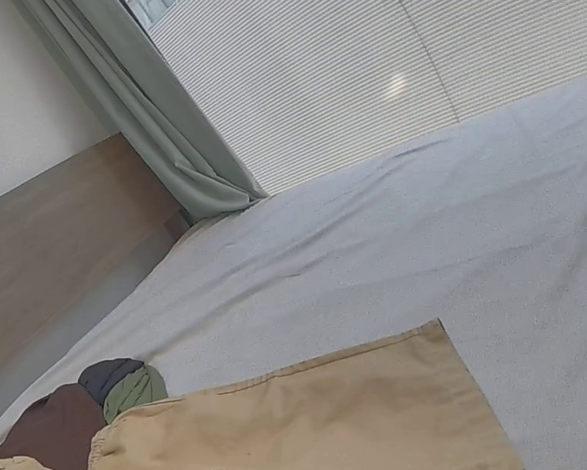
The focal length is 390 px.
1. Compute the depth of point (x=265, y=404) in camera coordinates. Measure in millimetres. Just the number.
417
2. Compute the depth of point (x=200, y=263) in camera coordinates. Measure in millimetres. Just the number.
1034
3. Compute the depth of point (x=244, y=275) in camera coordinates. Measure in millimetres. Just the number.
821
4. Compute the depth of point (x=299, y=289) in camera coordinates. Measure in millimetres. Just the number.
662
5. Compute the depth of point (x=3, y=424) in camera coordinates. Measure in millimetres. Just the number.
629
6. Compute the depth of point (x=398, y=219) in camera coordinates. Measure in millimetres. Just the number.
723
